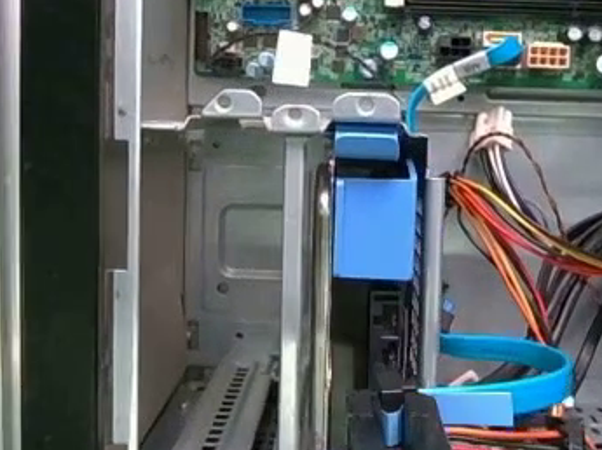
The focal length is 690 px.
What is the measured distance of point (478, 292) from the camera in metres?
0.34

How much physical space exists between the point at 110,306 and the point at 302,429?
0.208 feet

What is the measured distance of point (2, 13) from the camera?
1.102 ft

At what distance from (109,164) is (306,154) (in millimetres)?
50

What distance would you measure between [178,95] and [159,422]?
13.8 centimetres

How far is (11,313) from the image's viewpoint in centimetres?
35.9

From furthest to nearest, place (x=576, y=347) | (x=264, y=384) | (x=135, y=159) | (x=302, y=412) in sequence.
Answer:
1. (x=576, y=347)
2. (x=264, y=384)
3. (x=302, y=412)
4. (x=135, y=159)

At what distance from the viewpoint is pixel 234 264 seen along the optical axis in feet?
1.13

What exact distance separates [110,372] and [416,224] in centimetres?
8.6

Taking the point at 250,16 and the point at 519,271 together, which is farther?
the point at 250,16

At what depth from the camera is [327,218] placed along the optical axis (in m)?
0.19

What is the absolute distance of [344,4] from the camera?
12.10 inches

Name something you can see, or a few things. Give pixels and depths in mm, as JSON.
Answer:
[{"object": "disk", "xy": [376, 225], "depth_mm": 179}]

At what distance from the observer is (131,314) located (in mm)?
178

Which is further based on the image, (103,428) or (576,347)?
(576,347)

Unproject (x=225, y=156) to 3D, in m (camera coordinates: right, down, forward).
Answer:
(-0.036, -0.034, 0.336)

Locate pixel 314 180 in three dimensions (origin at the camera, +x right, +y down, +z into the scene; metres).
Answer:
(0.004, -0.012, 0.190)

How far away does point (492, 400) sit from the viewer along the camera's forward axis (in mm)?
170
